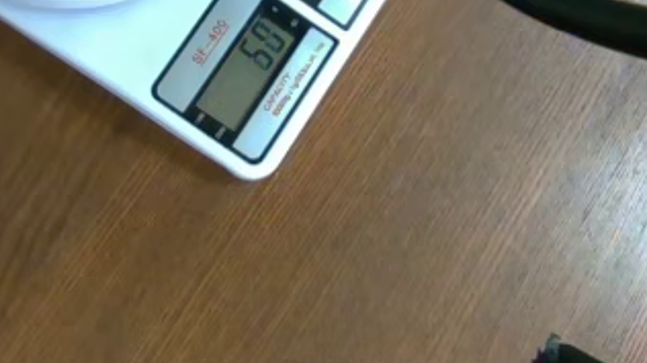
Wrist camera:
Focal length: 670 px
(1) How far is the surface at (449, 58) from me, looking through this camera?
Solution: Maybe 320 mm.
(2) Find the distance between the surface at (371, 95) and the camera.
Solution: The depth is 311 mm.
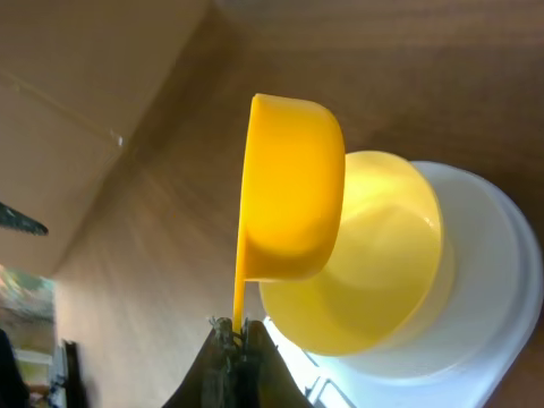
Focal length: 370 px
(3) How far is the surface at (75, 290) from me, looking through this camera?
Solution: Maybe 726 mm.
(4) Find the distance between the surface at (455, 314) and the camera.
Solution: The depth is 198 mm.
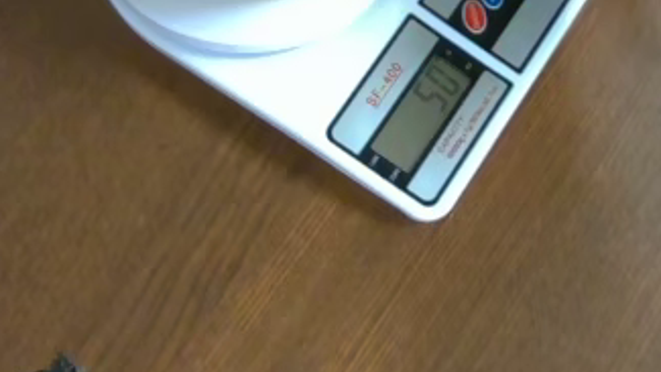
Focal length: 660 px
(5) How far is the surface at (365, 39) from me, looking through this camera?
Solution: Maybe 288 mm.
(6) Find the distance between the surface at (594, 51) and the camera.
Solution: The depth is 304 mm.
